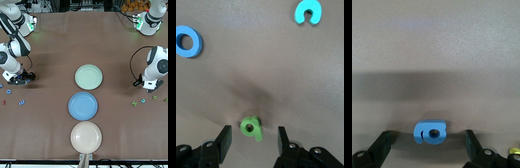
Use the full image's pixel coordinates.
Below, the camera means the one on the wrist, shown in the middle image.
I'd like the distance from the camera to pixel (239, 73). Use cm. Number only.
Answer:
15.7
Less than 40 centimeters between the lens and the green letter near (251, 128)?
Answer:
Yes
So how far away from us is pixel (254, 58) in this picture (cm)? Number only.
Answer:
15.1
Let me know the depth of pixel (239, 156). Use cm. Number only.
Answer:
19.0
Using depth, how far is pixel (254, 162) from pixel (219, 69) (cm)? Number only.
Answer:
13.8
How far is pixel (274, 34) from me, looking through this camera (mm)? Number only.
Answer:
143
